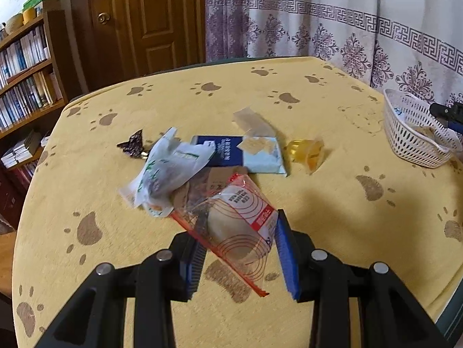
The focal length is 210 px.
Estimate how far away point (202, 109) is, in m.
0.359
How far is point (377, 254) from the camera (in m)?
0.177
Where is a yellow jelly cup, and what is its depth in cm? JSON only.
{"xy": [307, 151], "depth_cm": 24.4}
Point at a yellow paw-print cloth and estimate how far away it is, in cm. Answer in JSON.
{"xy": [278, 329], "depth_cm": 13.3}
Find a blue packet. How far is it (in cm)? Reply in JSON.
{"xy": [240, 155], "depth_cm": 25.7}
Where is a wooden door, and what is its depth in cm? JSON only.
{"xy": [142, 4], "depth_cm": 83.6}
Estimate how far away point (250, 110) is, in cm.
32.1
